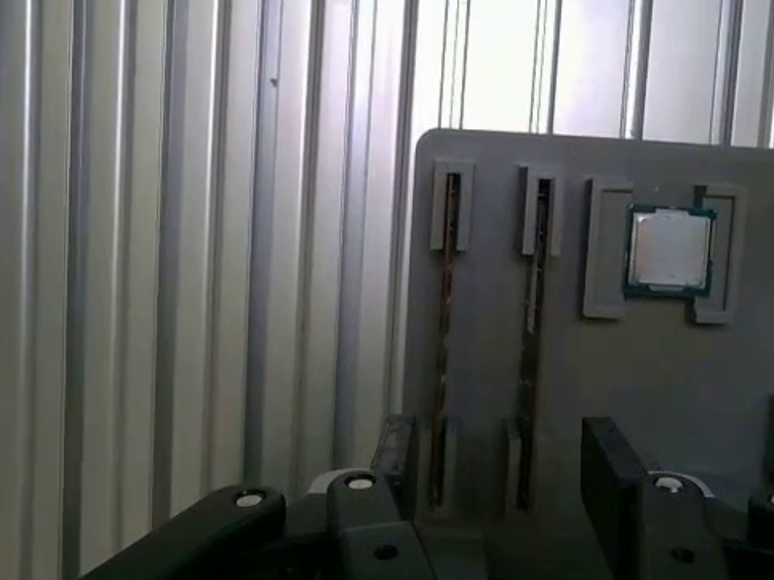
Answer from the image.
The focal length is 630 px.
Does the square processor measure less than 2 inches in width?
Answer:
Yes
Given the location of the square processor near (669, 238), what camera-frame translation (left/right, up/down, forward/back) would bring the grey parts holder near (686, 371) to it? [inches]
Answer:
left 0.5 / up 2.3 / back 0.6
